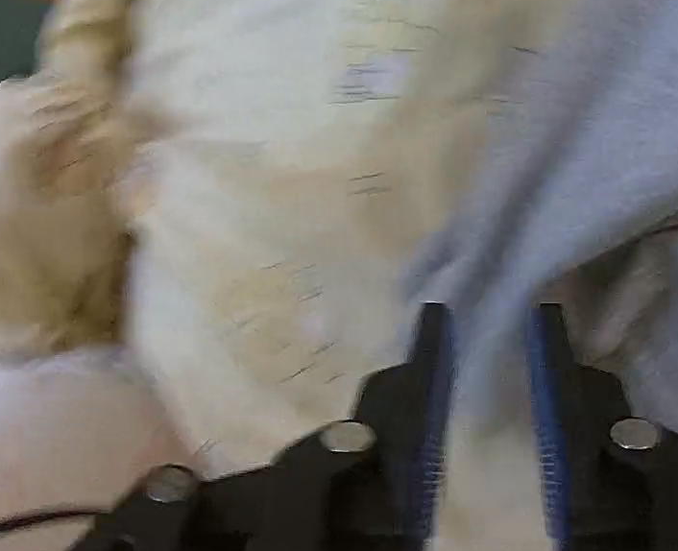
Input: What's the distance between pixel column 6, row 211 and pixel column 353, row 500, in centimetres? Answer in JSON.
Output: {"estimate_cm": 30.9}
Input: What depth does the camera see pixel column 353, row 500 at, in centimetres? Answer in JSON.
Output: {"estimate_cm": 8.3}
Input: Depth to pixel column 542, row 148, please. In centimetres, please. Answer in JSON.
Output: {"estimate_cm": 14.7}
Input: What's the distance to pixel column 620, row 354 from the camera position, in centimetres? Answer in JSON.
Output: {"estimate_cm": 14.7}
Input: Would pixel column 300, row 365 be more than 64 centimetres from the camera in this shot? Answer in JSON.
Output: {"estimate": false}
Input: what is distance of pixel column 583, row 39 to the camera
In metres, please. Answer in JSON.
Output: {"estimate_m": 0.141}
